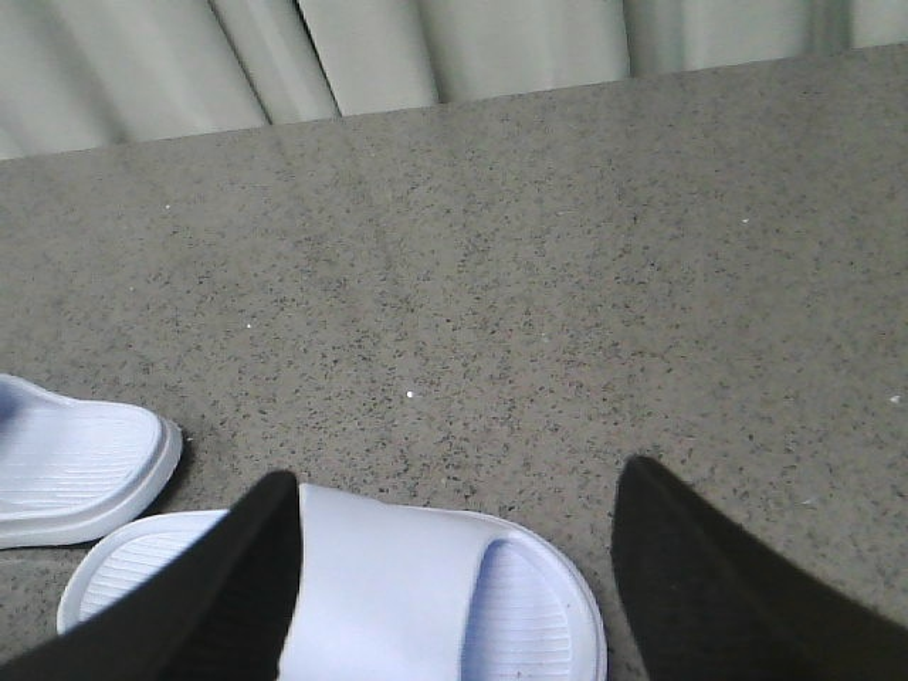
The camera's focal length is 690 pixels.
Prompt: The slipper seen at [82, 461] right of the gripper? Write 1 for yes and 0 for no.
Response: 0

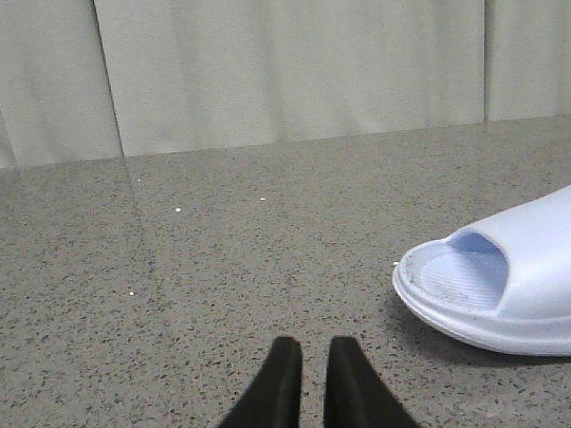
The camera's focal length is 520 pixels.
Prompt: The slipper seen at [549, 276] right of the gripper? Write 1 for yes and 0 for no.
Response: 1

